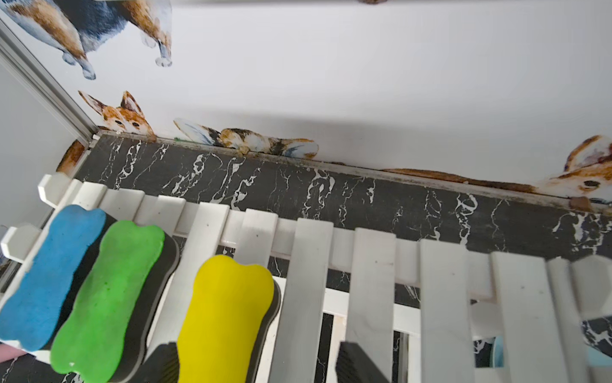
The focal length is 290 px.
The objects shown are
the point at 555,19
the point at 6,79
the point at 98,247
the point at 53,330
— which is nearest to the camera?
the point at 53,330

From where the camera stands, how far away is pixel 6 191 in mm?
482

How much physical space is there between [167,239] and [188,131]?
0.488 metres

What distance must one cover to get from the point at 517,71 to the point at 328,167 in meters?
0.270

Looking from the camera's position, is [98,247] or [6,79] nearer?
[98,247]

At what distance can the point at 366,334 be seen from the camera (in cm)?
13.8

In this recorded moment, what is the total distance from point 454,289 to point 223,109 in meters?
0.458

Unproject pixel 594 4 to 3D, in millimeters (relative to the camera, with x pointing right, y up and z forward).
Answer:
(248, 153, 302)

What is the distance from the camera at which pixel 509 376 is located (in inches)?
5.12

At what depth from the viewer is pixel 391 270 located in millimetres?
151

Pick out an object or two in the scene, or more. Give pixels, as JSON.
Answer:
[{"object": "yellow whiteboard eraser", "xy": [222, 334]}]

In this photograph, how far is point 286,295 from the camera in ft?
0.487

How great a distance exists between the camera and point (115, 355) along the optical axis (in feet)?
0.374

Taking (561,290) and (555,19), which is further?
(555,19)

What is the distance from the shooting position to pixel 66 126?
1.924ft

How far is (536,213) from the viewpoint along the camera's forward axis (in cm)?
46.7

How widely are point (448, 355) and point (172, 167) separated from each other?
53.9 centimetres

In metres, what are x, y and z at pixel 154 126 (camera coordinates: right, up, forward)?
(-0.336, 0.135, 0.586)
